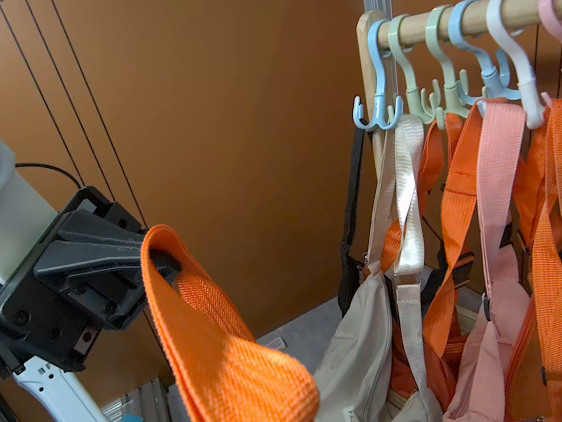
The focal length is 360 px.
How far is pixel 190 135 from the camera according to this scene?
0.73 m

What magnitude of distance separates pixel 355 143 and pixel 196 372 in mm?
489

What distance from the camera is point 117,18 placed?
2.068ft

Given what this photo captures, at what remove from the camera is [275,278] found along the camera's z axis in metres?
0.90

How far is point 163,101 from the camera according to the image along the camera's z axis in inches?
27.26

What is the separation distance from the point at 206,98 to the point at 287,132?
0.19m

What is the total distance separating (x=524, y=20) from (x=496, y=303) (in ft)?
1.24

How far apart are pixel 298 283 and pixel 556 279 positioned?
2.122 ft

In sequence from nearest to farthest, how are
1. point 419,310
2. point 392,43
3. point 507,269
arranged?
point 392,43, point 419,310, point 507,269

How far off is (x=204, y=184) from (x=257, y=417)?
0.72 meters

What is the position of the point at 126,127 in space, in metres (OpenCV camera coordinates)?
(-0.289, -0.143, 0.676)

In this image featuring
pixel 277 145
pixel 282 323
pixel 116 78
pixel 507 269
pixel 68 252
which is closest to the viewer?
pixel 68 252

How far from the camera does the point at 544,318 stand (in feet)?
1.14

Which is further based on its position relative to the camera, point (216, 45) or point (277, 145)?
point (277, 145)

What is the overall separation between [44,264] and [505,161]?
42.0cm

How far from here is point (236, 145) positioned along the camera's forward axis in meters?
0.78

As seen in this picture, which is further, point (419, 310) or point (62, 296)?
point (419, 310)

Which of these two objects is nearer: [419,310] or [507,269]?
[419,310]

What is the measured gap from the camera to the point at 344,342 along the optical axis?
0.66 meters

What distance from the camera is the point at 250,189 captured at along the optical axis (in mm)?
814

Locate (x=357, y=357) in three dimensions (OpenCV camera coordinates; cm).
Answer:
(12.4, 22.1, 57.1)

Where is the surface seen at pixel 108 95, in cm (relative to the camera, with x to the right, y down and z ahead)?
(-30.8, -19.0, 65.1)

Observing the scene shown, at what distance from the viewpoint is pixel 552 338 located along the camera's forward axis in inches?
13.08
